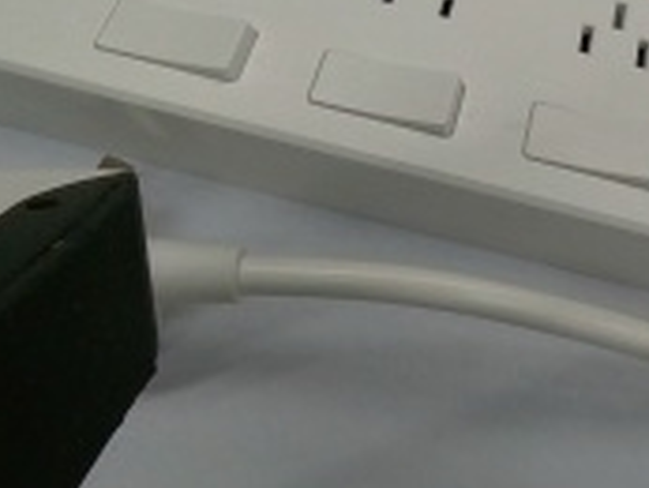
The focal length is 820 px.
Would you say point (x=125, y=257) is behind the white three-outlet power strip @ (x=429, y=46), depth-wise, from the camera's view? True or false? false
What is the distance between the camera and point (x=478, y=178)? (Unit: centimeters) ~15.4 centimeters
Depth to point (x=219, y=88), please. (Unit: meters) ~0.165 meters
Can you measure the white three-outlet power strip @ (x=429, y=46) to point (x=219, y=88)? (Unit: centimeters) ~4.3 centimeters
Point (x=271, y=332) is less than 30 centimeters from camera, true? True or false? true
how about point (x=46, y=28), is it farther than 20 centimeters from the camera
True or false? false
